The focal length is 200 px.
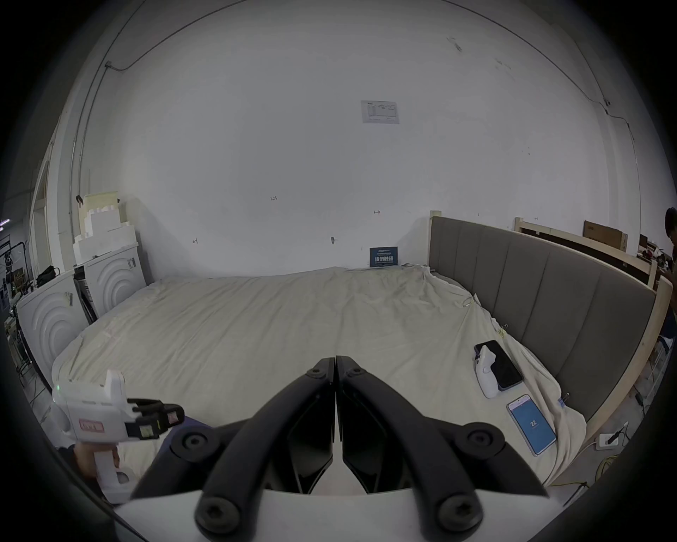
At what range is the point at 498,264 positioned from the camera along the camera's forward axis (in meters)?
0.513

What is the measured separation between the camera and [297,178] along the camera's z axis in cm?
107.7

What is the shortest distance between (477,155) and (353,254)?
1.112m

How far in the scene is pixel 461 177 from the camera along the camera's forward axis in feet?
3.466

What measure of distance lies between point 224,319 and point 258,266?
0.603 meters

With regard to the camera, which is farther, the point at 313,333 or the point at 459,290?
the point at 459,290

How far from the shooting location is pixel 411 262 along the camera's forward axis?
1.221 metres

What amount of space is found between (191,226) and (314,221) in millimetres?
896

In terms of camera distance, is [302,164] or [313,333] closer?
[313,333]

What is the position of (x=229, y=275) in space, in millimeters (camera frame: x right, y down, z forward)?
(-761, 29, 1260)

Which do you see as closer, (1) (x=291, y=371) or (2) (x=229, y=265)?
(1) (x=291, y=371)

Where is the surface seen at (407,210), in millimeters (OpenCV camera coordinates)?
(419, -371, 1138)

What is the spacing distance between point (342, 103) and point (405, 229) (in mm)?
874

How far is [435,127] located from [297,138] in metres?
0.863

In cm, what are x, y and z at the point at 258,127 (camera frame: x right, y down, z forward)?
(-49.7, -88.7, 96.3)

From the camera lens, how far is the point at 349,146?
101.9 cm

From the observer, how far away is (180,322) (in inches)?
25.11

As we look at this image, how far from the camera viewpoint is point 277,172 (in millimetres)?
1062

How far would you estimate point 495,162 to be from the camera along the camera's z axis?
99.7 centimetres

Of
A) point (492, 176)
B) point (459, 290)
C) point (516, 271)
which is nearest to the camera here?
point (516, 271)

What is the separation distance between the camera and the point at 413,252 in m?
1.219

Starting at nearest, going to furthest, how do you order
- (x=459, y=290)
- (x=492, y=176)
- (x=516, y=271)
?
(x=516, y=271) < (x=459, y=290) < (x=492, y=176)

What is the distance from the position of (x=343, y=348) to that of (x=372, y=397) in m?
0.494
